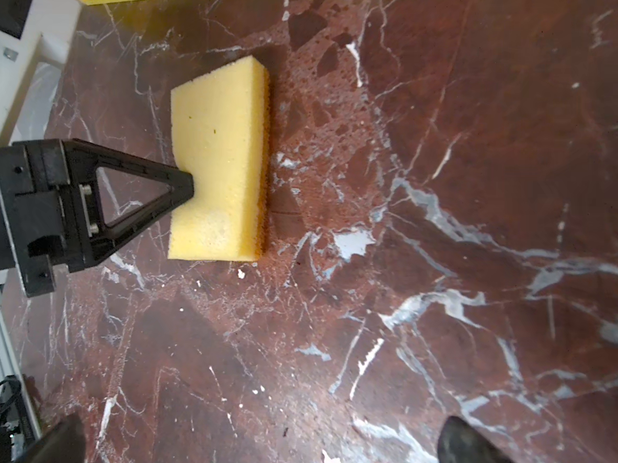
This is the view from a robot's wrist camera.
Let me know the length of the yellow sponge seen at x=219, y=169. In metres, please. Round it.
Roughly 0.11 m

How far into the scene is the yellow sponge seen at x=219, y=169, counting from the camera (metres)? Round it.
Roughly 0.22 m

